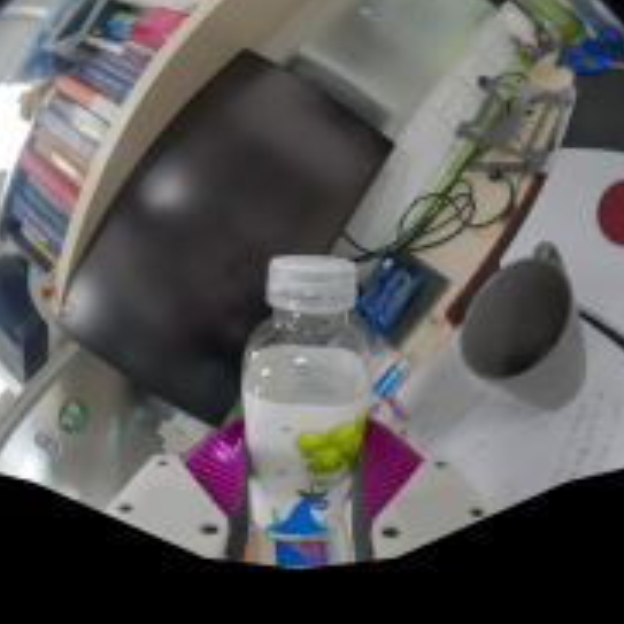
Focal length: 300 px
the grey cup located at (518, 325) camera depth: 19 cm
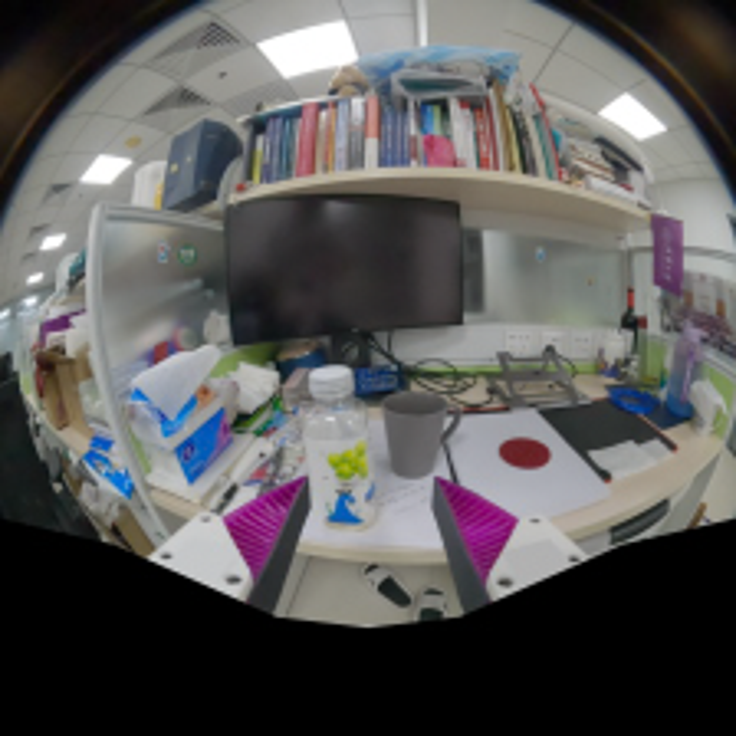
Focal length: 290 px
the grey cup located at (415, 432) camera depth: 34 cm
